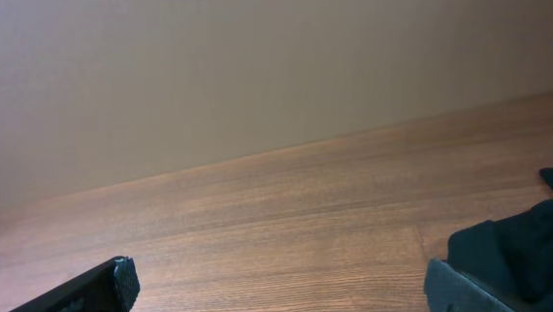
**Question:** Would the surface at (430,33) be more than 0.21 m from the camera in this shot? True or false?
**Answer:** True

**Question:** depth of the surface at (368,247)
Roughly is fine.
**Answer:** 34 cm

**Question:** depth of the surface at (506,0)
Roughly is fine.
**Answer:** 46 cm

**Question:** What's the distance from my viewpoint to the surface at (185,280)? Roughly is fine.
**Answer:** 38 cm

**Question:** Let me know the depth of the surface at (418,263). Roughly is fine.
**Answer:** 30 cm

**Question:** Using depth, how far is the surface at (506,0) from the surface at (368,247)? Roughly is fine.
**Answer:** 43 cm

